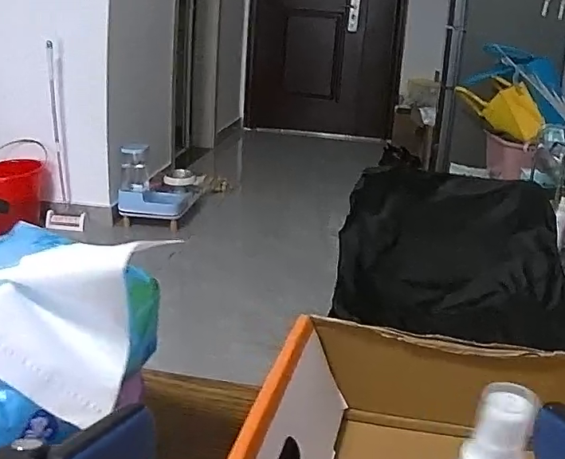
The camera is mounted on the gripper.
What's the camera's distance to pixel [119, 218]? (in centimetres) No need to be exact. That's 267 centimetres.
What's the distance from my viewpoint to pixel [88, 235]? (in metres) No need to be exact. I'd estimate 2.50 metres.
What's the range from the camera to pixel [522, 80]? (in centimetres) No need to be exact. About 224 centimetres from the camera.
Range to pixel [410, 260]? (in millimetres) Its depth is about 1289 millimetres.
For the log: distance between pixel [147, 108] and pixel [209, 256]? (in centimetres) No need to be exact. I get 97 centimetres.
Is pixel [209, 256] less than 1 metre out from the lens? No
